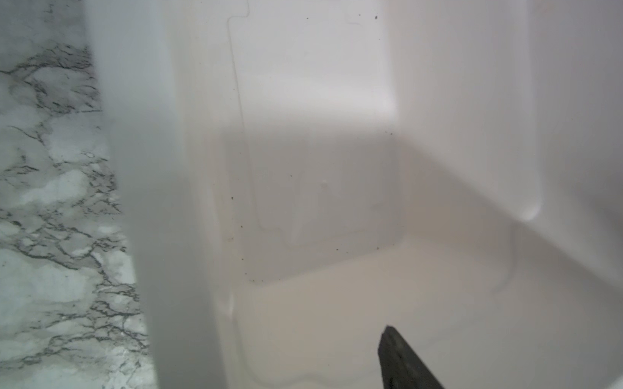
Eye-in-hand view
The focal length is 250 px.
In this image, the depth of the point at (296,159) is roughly 0.24 metres.
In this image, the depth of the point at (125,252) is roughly 0.19 metres.
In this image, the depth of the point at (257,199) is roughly 0.23 metres.
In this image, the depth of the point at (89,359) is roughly 0.18 metres.
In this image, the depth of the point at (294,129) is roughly 0.24 metres.
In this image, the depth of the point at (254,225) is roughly 0.23 metres.
